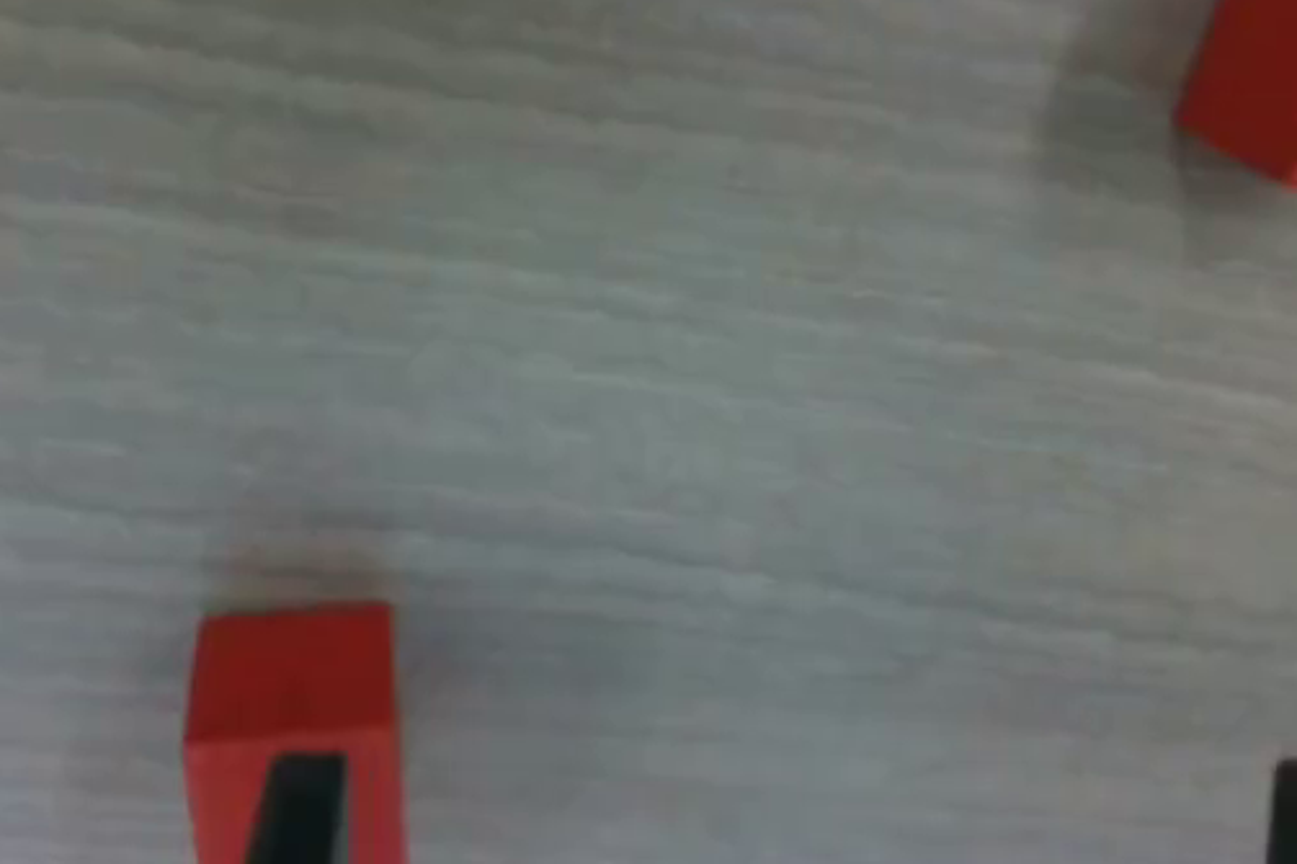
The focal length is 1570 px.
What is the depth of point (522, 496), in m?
0.208
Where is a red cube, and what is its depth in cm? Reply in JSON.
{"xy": [292, 684], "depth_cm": 19.7}
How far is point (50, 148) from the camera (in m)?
0.187
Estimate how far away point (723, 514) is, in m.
0.211
